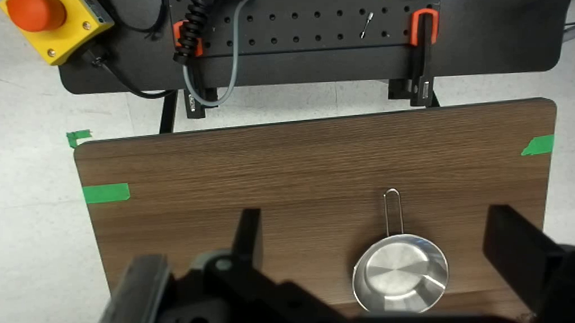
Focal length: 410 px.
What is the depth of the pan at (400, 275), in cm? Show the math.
Real size ~ 12.1 cm
Opposite edges: (372, 246), (447, 276)
Size in pixels = sqrt((447 - 372)**2 + (276 - 246)**2) = 81 px
Distance = focal length * real size / size in pixels = 410 * 12.1 / 81 = 61.2 cm
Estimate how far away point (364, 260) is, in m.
0.587
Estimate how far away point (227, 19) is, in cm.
46.2
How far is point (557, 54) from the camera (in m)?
0.499
